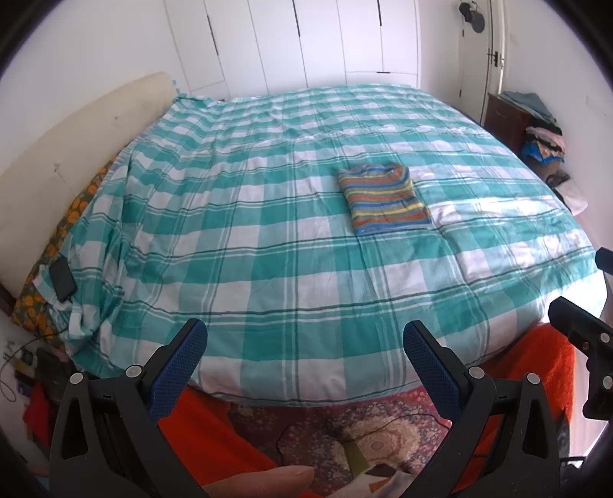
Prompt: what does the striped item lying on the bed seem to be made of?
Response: soft fabric

Prompt: Along the viewing direction, how far away is the small striped garment seen at x=385, y=197?
Response: Depth: 22.8 inches.

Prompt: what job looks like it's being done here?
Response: Looks like laundry being folded on a bed.

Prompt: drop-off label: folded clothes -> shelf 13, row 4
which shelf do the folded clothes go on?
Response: They go on shelf 13.

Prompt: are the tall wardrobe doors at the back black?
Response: no, they're white

